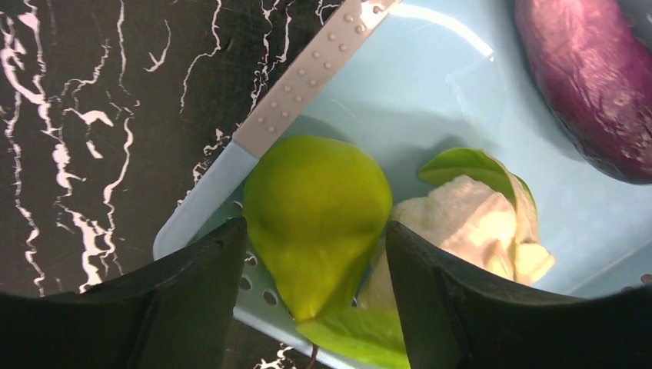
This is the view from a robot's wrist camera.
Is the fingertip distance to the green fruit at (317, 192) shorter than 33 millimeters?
yep
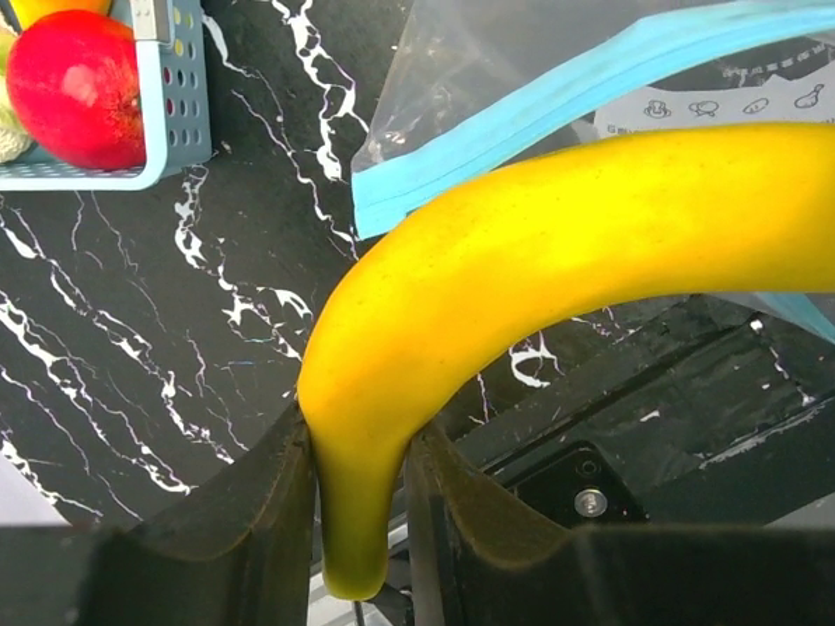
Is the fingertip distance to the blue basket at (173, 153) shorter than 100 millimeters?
nope
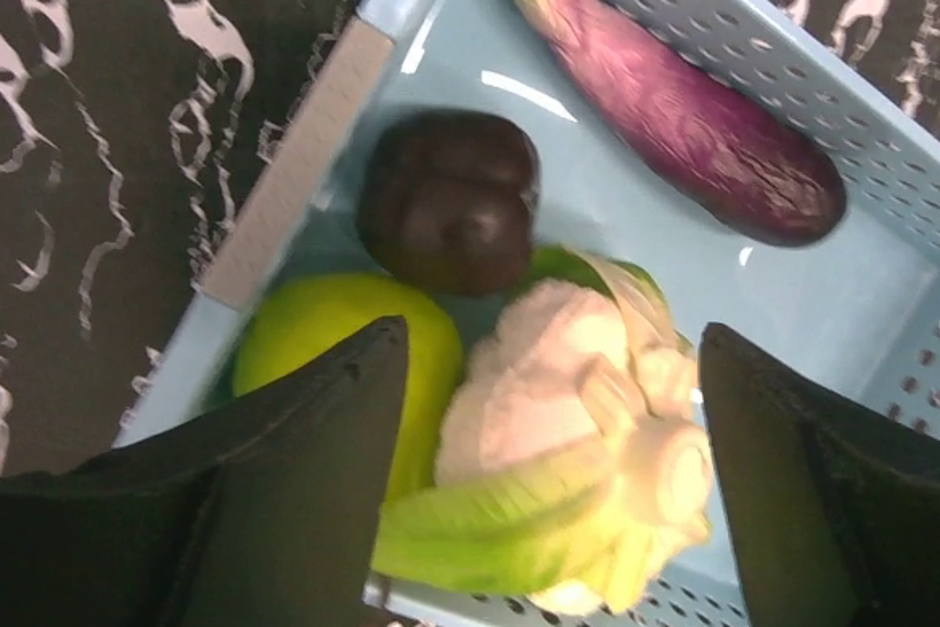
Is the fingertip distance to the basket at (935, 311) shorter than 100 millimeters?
nope
